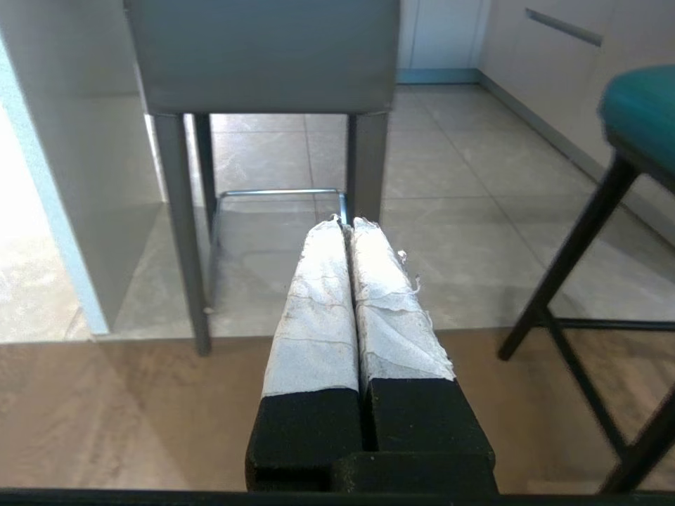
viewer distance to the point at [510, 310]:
44.5 inches.
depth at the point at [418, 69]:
98.2 inches.
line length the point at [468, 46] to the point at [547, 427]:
83.2 inches.
